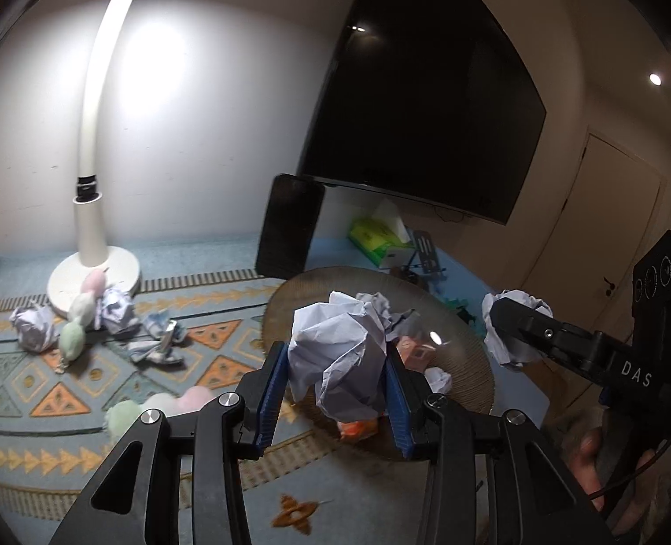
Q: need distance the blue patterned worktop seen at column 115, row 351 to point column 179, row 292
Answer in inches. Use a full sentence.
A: The vector from the blue patterned worktop seen at column 115, row 351 to point column 179, row 292 has a length of 5.0 in.
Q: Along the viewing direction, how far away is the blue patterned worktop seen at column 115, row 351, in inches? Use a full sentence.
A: The z-distance from the camera to the blue patterned worktop seen at column 115, row 351 is 8.2 in.
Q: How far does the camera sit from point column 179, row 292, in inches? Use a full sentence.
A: Point column 179, row 292 has a depth from the camera of 12.6 in.
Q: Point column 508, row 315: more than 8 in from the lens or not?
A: Nope
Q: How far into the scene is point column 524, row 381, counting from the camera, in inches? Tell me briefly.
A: The scene depth at point column 524, row 381 is 14.6 in.
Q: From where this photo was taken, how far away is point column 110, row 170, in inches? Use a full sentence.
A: The estimated depth of point column 110, row 170 from the camera is 10.7 in.
